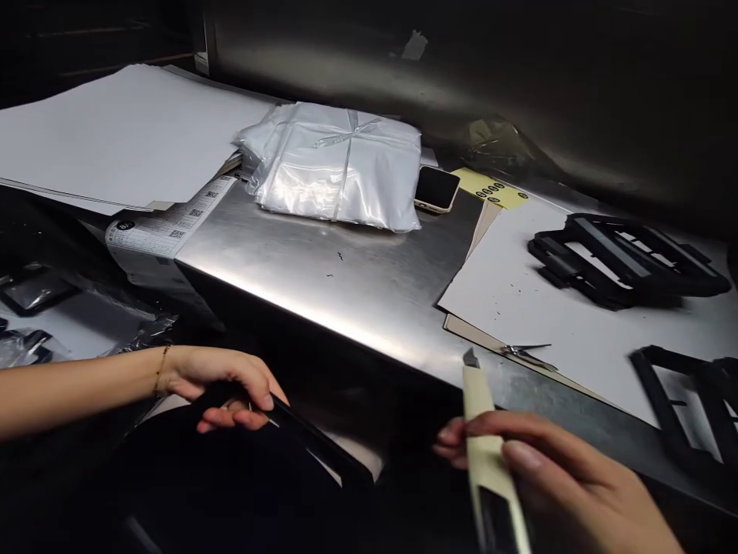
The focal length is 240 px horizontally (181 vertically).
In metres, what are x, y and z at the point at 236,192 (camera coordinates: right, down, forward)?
(-0.179, -0.160, 0.299)

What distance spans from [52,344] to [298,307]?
62.3cm

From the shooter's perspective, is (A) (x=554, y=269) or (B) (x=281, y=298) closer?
(B) (x=281, y=298)

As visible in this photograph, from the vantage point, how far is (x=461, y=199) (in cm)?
49.0

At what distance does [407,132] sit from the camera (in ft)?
1.364

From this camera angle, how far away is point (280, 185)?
302mm

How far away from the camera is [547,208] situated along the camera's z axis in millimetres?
547

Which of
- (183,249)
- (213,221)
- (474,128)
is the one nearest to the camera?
(183,249)

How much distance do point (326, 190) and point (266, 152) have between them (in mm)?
121

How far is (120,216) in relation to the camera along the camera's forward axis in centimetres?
19.5

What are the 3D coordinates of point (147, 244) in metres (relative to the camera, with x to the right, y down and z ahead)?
(-0.231, -0.047, 0.198)

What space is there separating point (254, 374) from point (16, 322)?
2.211ft

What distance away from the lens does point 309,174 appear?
31.9cm

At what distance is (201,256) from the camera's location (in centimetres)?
22.1

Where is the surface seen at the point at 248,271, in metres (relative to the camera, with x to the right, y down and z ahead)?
(-0.124, -0.007, 0.236)

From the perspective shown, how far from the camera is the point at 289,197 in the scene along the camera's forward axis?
0.305 m

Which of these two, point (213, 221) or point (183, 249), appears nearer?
point (183, 249)

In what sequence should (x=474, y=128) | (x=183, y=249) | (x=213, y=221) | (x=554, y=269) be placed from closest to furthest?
(x=183, y=249) → (x=213, y=221) → (x=554, y=269) → (x=474, y=128)

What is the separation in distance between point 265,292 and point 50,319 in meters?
0.630

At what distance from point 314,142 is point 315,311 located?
30.7 cm

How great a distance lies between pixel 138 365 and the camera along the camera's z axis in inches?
5.56

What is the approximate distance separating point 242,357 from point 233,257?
5.65 inches
